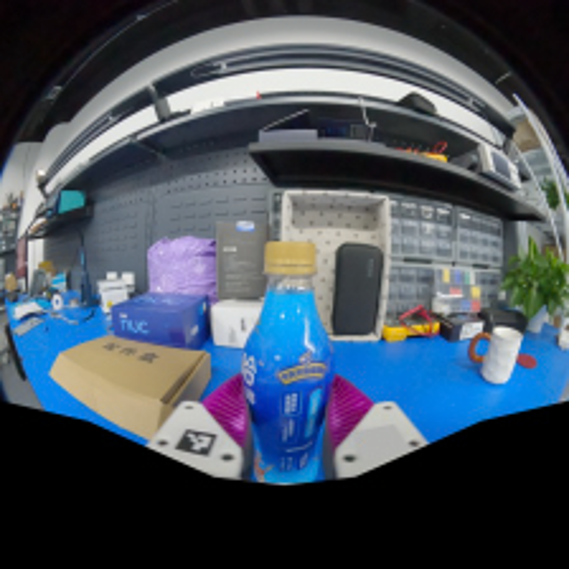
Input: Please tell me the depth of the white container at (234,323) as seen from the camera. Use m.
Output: Around 0.466 m.
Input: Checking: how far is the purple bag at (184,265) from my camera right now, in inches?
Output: It's roughly 21.2 in from the lens.
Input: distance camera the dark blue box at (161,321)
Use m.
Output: 0.364 m, roughly.
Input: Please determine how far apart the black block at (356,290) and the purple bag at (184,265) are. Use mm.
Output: approx 435 mm
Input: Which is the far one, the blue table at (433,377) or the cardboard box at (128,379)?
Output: The more distant is the blue table.
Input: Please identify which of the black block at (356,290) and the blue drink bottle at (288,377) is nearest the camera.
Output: It looks like the blue drink bottle is nearer.
